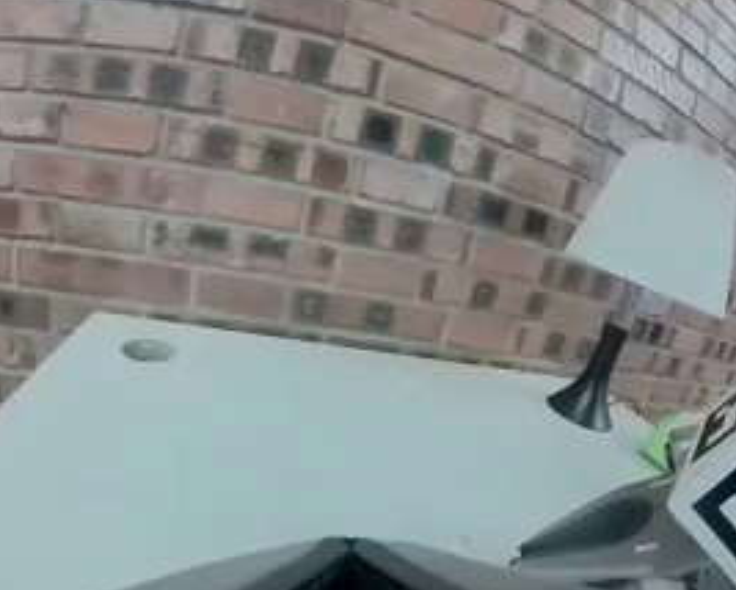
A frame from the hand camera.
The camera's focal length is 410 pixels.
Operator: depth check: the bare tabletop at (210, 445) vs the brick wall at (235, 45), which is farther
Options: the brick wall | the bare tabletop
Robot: the brick wall
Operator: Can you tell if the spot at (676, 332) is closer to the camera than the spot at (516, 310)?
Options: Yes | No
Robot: No
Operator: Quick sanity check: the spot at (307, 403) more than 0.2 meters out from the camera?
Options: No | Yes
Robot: Yes
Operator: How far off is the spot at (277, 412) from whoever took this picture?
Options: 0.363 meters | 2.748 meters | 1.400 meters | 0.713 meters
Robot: 0.363 meters
